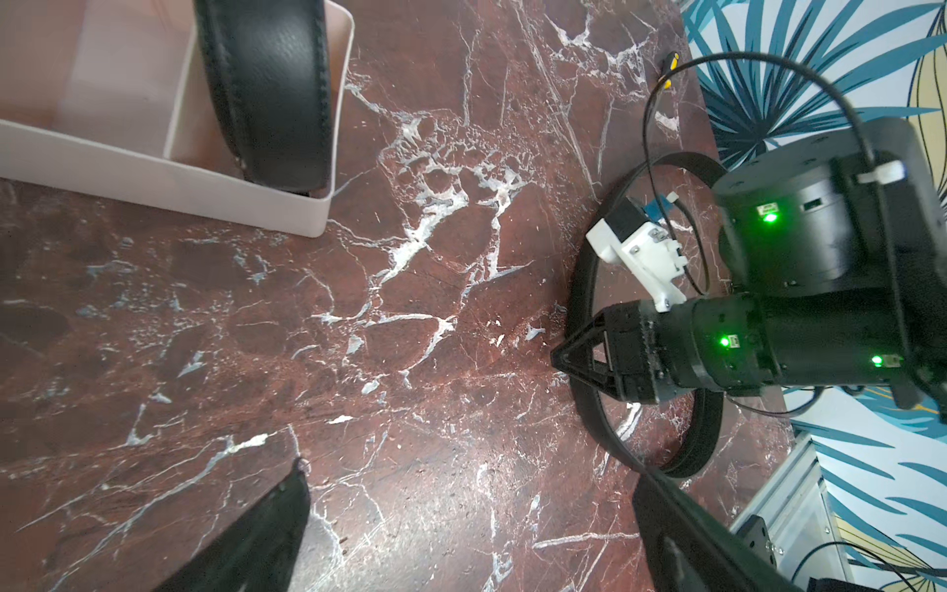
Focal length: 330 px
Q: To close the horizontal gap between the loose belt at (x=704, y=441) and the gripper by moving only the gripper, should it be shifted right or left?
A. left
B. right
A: B.
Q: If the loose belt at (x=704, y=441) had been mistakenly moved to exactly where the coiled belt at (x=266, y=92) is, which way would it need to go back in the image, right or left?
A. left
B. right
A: B.
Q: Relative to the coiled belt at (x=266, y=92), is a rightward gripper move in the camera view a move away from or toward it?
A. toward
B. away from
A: B.
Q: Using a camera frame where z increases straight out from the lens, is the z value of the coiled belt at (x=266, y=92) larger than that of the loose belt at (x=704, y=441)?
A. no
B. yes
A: A.
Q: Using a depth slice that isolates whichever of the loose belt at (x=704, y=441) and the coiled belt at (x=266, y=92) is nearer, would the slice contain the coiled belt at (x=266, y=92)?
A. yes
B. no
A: A.
